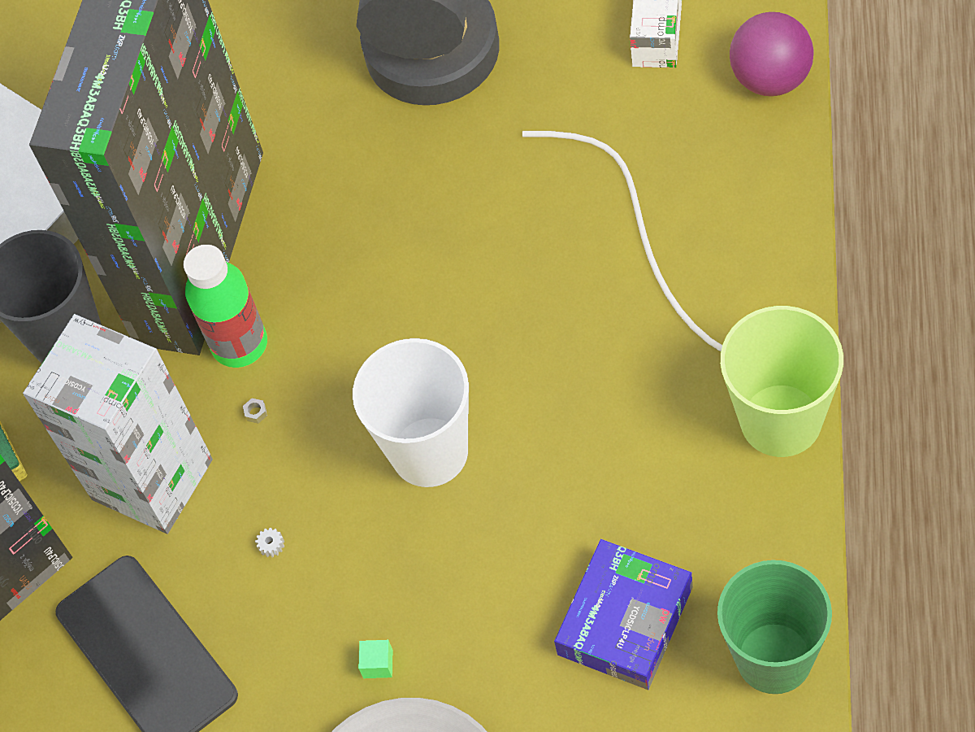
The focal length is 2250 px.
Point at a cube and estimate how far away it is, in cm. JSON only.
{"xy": [375, 659], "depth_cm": 160.5}
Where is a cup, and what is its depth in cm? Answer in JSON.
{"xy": [415, 407], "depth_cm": 169.5}
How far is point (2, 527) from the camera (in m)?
1.593
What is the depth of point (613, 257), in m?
1.761
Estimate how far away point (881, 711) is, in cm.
242.1
